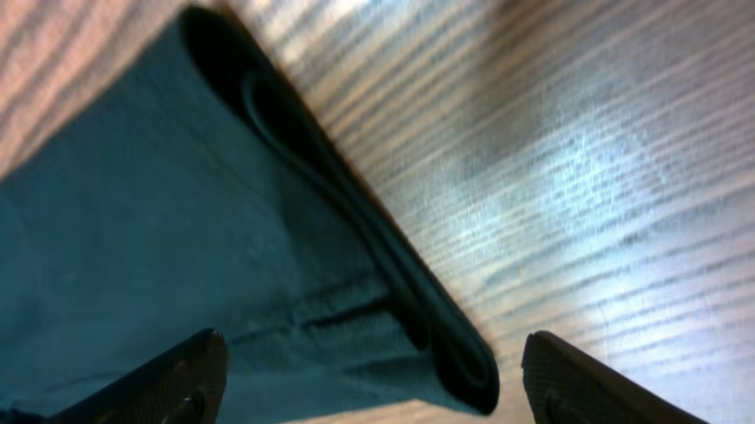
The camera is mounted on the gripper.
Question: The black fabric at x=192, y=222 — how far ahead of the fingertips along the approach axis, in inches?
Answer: The gripper's remaining advance to be level with the black fabric at x=192, y=222 is 2.4 in.

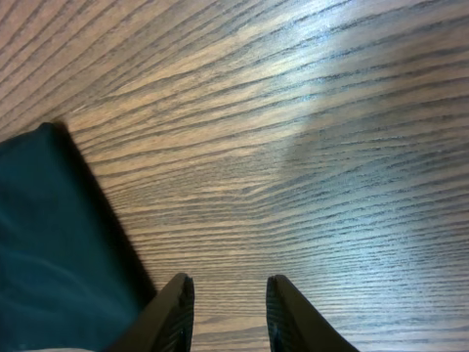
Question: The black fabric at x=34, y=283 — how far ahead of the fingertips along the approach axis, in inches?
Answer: The gripper's remaining advance to be level with the black fabric at x=34, y=283 is 5.6 in.

